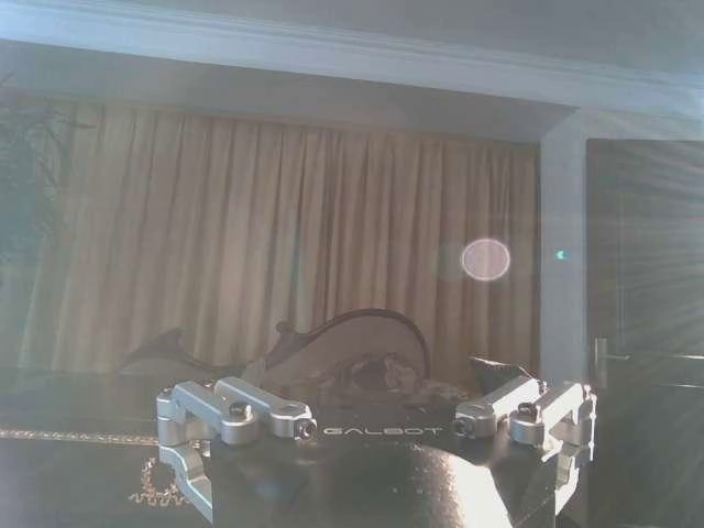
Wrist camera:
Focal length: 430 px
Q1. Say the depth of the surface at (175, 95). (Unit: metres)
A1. roughly 2.61 metres

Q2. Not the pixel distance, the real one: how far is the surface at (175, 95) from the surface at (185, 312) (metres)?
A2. roughly 1.36 metres

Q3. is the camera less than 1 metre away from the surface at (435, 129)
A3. no

